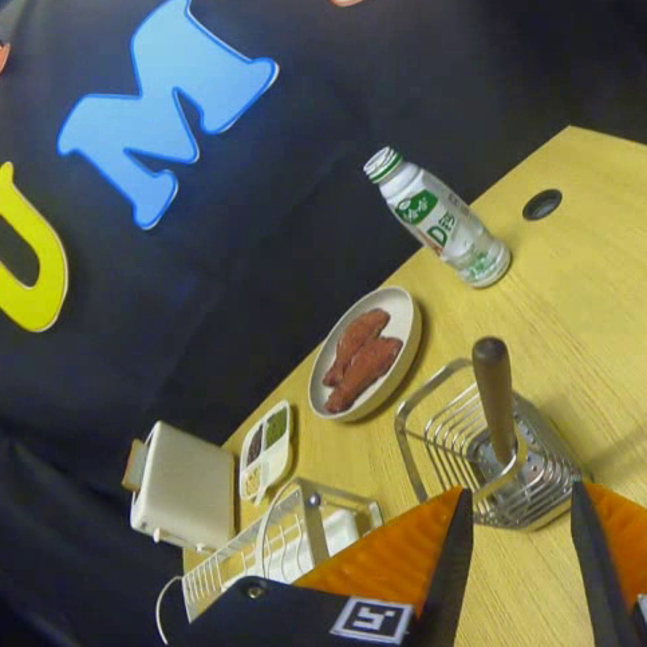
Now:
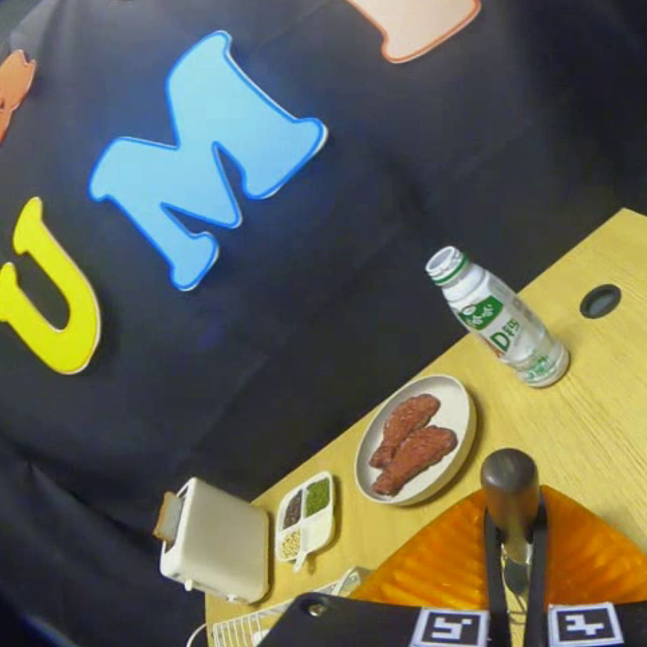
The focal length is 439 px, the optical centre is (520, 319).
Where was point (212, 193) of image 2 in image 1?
[172, 133]
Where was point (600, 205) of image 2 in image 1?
[546, 123]
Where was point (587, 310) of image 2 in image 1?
[530, 213]
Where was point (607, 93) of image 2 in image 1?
[551, 21]
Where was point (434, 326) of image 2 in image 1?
[385, 242]
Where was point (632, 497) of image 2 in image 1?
[570, 384]
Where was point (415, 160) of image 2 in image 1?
[363, 87]
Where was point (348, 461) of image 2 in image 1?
[304, 386]
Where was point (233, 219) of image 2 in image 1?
[192, 154]
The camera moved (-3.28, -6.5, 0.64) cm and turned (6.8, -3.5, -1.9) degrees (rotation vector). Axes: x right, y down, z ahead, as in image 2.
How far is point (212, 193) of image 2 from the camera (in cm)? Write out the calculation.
In image 1: (172, 133)
Lens distortion: too large to triangulate
Depth ≈ 48.2 cm
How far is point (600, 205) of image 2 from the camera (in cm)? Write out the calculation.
In image 1: (546, 123)
Lens distortion: too large to triangulate
Depth ≈ 65.8 cm
